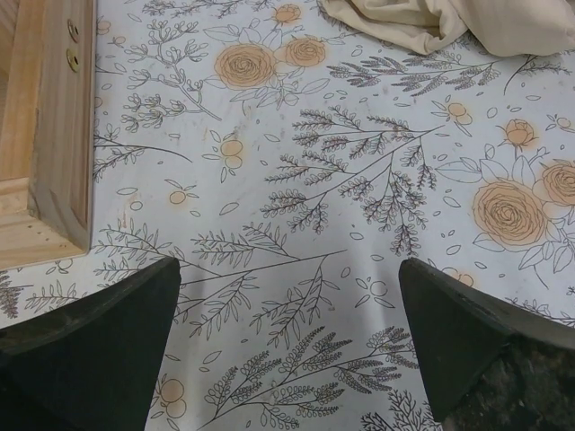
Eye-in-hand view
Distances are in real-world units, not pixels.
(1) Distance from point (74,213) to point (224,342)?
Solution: 9.6 centimetres
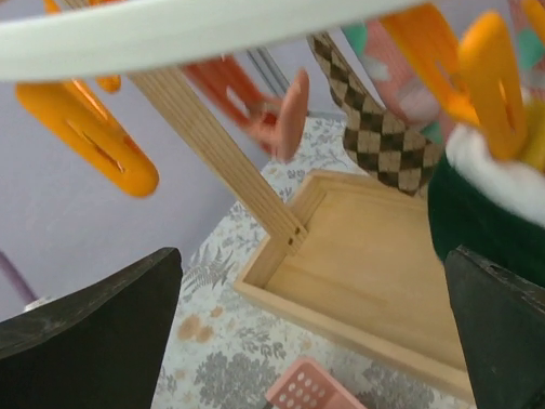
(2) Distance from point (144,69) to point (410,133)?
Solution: 37.2 centimetres
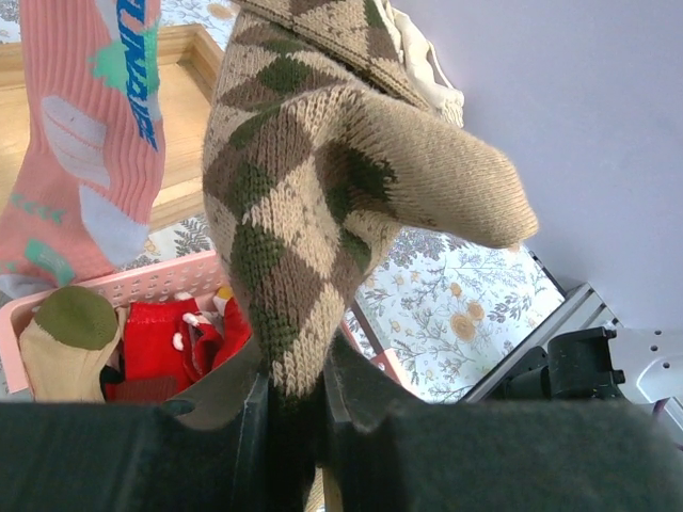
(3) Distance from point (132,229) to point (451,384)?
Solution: 41.9 centimetres
